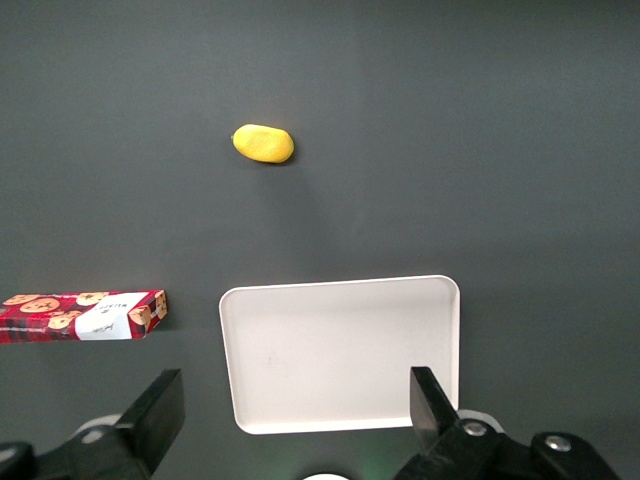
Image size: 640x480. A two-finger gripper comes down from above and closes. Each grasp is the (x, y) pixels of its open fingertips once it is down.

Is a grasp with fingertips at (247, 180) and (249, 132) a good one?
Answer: No

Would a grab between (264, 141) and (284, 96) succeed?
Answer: No

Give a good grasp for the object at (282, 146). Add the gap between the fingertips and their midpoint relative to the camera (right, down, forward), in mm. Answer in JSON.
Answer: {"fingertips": [[260, 167], [269, 120]], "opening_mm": 68, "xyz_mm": [-85, -148, 569]}

